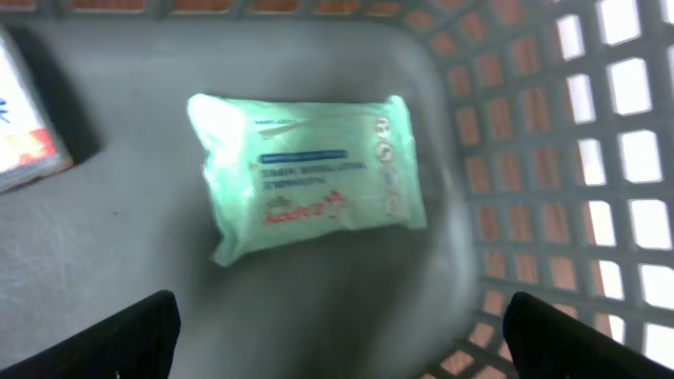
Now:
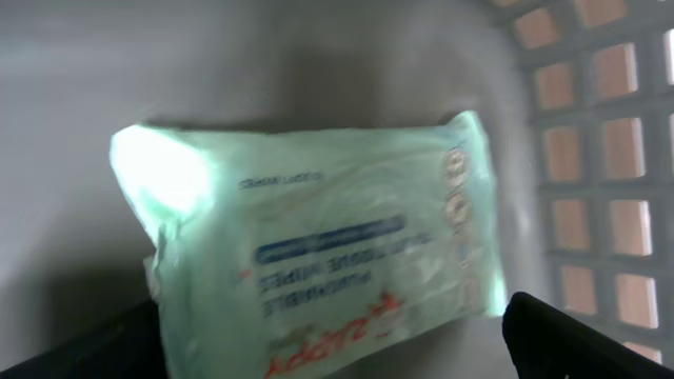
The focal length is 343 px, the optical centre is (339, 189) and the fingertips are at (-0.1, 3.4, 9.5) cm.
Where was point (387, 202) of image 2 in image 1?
[336, 141]
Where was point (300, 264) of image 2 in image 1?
[284, 167]
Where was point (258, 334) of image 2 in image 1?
[261, 197]
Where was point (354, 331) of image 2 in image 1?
[315, 209]
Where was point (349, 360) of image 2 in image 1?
[313, 226]
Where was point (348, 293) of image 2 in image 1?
[312, 187]
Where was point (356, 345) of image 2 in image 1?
[317, 218]
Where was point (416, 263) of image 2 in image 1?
[354, 178]
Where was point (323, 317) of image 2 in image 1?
[297, 197]
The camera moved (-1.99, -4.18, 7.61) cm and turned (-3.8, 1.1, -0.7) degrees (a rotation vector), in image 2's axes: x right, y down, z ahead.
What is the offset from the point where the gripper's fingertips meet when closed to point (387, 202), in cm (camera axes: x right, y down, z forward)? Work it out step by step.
In image 1: (336, 141)
Lens distortion: small
Corrected for the turn = (336, 141) rotated by (3.8, -1.1, 0.7) degrees = (330, 117)
Shift in y = 117 - 202 = -85 px
Pixels from centre = 117 - 189 = -72 px
Depth = (focal length * move down - pixels from centre * move ahead) / shift = (343 * (-4.18) - (-72) * 7.61) / (-85) = (-1433.74 - (-547.92)) / (-85) = -885.82 / (-85) = 10.4 cm
Right of the camera = (x - centre x) * depth / focal length = (387 - 339) * 10.4 / 343 = 1.5 cm
Down from the camera = (y - centre y) * depth / focal length = (202 - 189) * 10.4 / 343 = 0.4 cm
From the fingertips = (right, down, depth) - fingertips = (1.5, 0.4, 10.4) - (-0.1, 3.4, 9.5) = (1.6, -3.0, 0.9) cm
Would the fingertips close on that exact spot? no
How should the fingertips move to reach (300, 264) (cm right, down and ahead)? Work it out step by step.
In image 1: (284, 167)
Lens distortion: small
Corrected for the turn = (284, 167) rotated by (3.8, -1.1, 0.7) degrees = (277, 143)
Shift in y = 143 - 264 = -121 px
Pixels from centre = 143 - 189 = -46 px
Depth = (focal length * move down - pixels from centre * move ahead) / shift = (343 * (-4.18) - (-46) * 7.61) / (-121) = (-1433.74 - (-350.06)) / (-121) = -1083.68 / (-121) = 9.0 cm
Right of the camera = (x - centre x) * depth / focal length = (300 - 339) * 9.0 / 343 = -1.0 cm
Down from the camera = (y - centre y) * depth / focal length = (264 - 189) * 9.0 / 343 = 2.0 cm
From the fingertips = (right, down, depth) - fingertips = (-1.0, 2.0, 9.0) - (-0.1, 3.4, 9.5) = (-0.9, -1.4, -0.5) cm
Would the fingertips close on that exact spot? maybe
